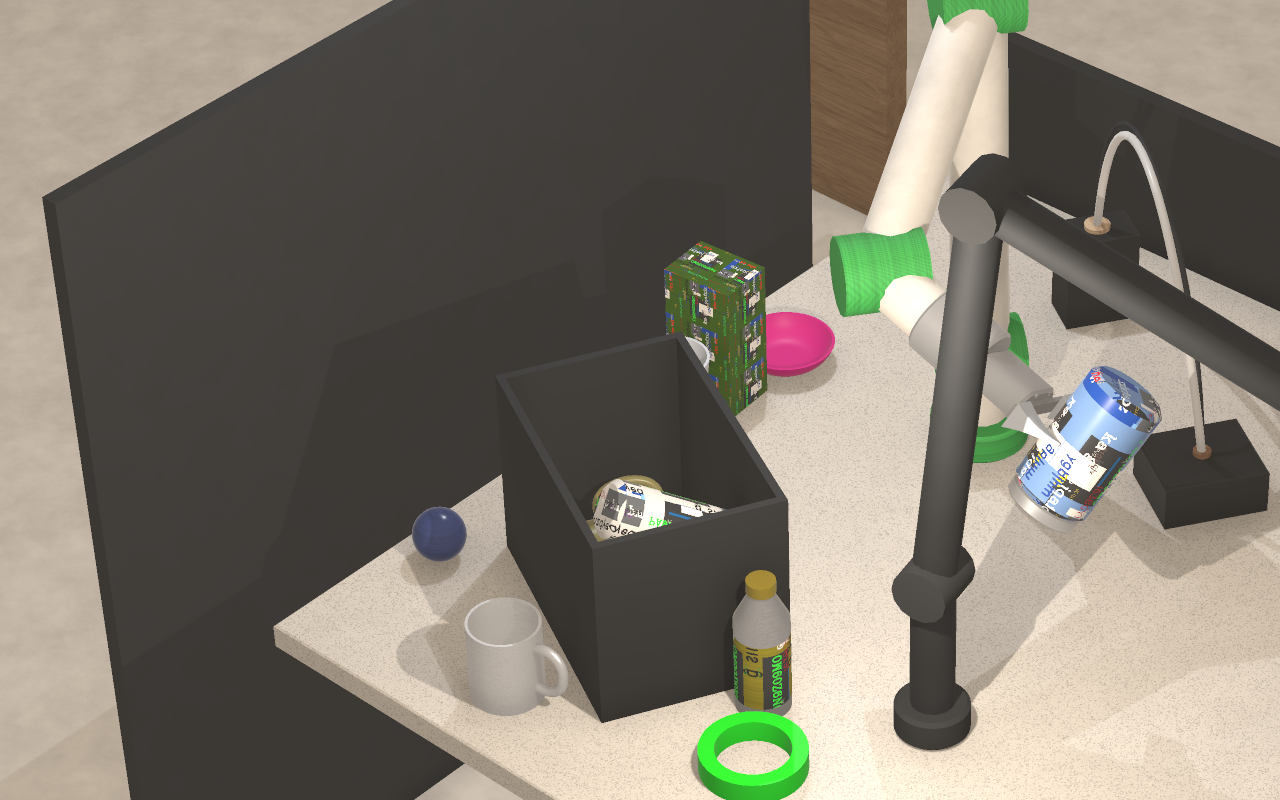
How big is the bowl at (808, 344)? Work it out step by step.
Physical span ~ 7.8 cm
Opposite edges: (766, 344), (834, 344)
Apparent span = 834 - 766 = 68 px
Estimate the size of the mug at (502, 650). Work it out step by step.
Physical span ~ 11.5 cm
Opposite edges: (480, 604), (531, 709)
Apparent span = sqrt((531 - 480)**2 + (709 - 604)**2) = 117 px
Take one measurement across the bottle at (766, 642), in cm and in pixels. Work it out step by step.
Physical span ~ 5.5 cm
Opposite edges: (733, 642), (790, 642)
Apparent span = 790 - 733 = 57 px
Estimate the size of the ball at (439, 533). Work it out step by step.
Physical span ~ 5.5 cm
Opposite edges: (439, 507), (439, 561)
Apparent span = 561 - 507 = 54 px
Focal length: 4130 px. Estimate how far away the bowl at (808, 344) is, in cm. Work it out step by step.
Depth = focal length * physical span / apparent span = 4130 * 7.8 / 68 = 473.7 cm
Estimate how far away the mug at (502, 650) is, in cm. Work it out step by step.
Depth = focal length * physical span / apparent span = 4130 * 11.5 / 117 = 405.9 cm
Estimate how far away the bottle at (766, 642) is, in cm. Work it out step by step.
Depth = focal length * physical span / apparent span = 4130 * 5.5 / 57 = 398.5 cm
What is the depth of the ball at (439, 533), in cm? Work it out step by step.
Depth = focal length * physical span / apparent span = 4130 * 5.5 / 54 = 420.6 cm
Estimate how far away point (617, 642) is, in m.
4.013
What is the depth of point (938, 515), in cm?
385.2
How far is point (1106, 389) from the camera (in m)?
3.898
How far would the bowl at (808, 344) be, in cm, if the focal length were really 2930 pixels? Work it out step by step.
Depth = focal length * physical span / apparent span = 2930 * 7.8 / 68 = 336.1 cm
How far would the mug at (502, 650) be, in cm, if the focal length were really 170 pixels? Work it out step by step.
Depth = focal length * physical span / apparent span = 170 * 11.5 / 117 = 16.7 cm
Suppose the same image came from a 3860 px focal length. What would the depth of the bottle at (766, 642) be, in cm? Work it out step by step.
Depth = focal length * physical span / apparent span = 3860 * 5.5 / 57 = 372.5 cm
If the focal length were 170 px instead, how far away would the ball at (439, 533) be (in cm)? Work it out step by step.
Depth = focal length * physical span / apparent span = 170 * 5.5 / 54 = 17.3 cm
